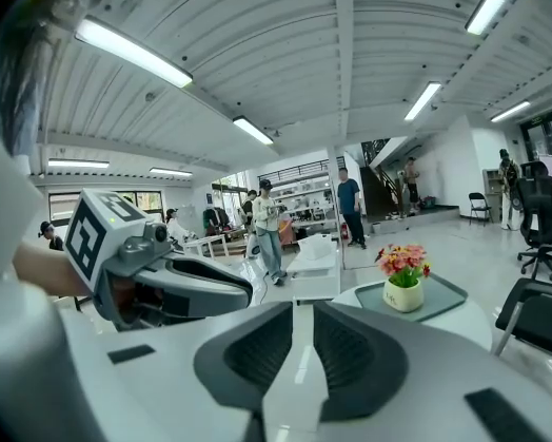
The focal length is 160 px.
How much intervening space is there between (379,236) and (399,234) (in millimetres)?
504

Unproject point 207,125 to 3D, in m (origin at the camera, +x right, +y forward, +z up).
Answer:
(-1.356, 2.715, 1.802)

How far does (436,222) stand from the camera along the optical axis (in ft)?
10.108

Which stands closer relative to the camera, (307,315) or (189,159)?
(307,315)

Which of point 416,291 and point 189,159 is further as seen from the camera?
point 189,159

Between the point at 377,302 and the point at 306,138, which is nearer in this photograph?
the point at 377,302

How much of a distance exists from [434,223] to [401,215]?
0.992 metres

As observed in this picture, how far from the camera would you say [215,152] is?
401.9 centimetres

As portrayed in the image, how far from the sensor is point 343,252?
2.926 meters

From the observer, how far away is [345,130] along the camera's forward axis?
10.783 feet

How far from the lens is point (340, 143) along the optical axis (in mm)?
3922

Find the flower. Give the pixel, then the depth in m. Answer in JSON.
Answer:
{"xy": [403, 277], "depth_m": 0.354}

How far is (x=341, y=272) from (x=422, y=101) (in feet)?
10.196

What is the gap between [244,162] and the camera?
16.217ft

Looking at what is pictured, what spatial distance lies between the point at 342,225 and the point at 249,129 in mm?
3174

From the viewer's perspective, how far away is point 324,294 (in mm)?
1508

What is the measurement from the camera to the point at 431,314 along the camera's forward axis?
27.4cm

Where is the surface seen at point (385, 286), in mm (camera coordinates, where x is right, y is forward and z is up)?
(352, 424, -218)
